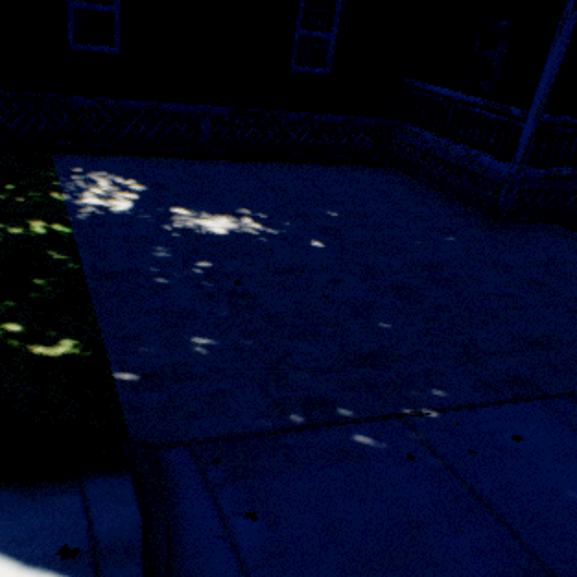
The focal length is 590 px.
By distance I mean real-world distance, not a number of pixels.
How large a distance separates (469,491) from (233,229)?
6.47 m

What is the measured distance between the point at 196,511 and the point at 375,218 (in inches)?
341

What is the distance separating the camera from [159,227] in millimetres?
9743

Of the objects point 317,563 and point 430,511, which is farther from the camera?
point 430,511

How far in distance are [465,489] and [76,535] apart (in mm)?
3111

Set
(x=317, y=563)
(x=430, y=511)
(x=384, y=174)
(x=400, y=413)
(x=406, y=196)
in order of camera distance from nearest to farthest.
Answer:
(x=317, y=563), (x=430, y=511), (x=400, y=413), (x=406, y=196), (x=384, y=174)

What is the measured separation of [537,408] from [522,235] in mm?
6729

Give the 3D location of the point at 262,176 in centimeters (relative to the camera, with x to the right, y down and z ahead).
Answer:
(-61, -242, 1375)

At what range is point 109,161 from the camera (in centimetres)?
1312

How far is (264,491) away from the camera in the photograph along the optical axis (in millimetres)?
4423

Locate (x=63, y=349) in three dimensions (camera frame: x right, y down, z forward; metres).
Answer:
(-2.34, 0.64, 5.97)

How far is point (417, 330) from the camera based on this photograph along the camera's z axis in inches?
298

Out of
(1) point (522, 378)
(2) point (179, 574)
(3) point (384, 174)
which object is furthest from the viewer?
(3) point (384, 174)

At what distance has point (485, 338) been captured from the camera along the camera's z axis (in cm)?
767

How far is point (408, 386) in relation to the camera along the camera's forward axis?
6.30 meters

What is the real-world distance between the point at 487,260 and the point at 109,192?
269 inches

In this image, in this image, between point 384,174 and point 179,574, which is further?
point 384,174

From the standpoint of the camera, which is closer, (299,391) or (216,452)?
(216,452)

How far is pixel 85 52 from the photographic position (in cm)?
1314

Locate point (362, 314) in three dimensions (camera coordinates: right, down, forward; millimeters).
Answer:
(946, 371, 7799)

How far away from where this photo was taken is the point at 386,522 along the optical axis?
14.0ft

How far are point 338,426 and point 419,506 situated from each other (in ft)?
3.80

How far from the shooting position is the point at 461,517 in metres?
4.46
